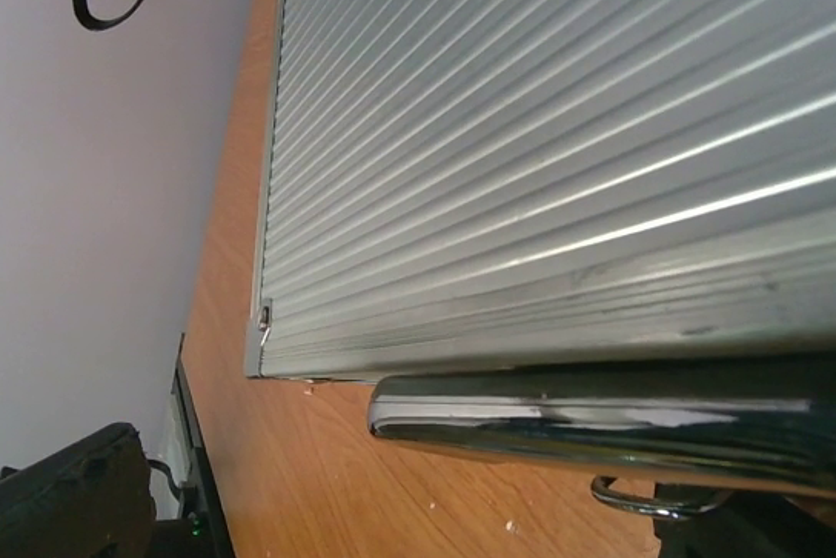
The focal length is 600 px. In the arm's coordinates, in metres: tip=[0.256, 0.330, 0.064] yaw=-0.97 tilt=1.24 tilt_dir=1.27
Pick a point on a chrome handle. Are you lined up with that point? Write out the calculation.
Chrome handle: at (667, 509)
Going straight down, the gripper lands at: (408, 458)
Offset right in the image ≈ 0.020 m
Offset up in the image ≈ -0.008 m
Image right, in the arm's axes = (cos(yaw), sin(yaw)) = (cos(-0.97), sin(-0.97)) = (0.565, -0.825)
Image up, in the arm's axes = (-sin(yaw), cos(yaw)) = (0.825, 0.565)
Move = offset right × image right + offset up × image up = 0.020 × (0.565, -0.825) + (-0.008) × (0.825, 0.565) = (0.005, -0.021) m
Goal = tip + move = (0.256, 0.330) + (0.005, -0.021) = (0.261, 0.309) m
Distance to move = √(0.005² + (-0.021)²) = 0.022 m
Lined up (within 0.02 m)? 0.022 ≥ 0.02, so no
